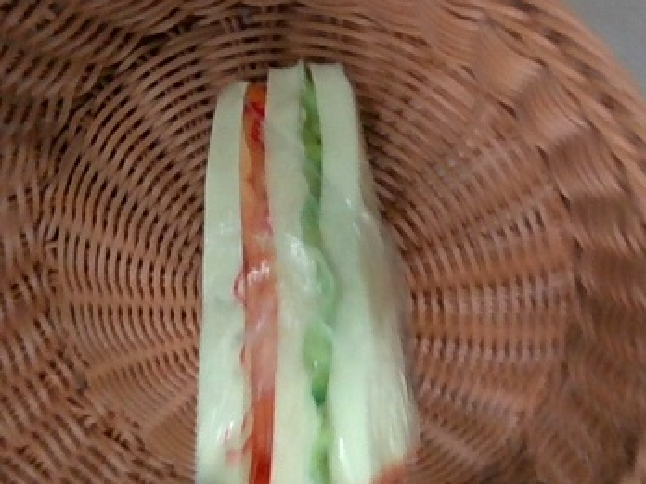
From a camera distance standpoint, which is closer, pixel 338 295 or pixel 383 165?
pixel 338 295

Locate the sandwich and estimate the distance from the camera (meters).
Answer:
[297, 312], 0.202 meters

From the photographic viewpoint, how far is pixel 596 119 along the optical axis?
190mm

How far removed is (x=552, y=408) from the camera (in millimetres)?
258

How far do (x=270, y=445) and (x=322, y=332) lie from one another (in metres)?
0.035

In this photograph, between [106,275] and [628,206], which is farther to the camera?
[106,275]

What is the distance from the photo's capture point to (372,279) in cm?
20.8

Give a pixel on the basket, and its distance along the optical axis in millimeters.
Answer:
[552, 145], 223 millimeters

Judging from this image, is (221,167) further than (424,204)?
No

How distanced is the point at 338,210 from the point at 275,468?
0.074 m

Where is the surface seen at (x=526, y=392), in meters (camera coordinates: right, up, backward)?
(0.077, -0.057, -0.265)

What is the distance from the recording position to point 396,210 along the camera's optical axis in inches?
10.22

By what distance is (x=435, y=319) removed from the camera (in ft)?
0.882

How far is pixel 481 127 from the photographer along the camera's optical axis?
9.30 inches

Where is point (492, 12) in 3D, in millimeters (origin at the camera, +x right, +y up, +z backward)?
(45, 61, -186)

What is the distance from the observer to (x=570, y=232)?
0.236 metres

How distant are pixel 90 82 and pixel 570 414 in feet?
0.680

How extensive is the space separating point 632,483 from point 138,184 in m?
0.202

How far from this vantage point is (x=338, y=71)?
0.728ft
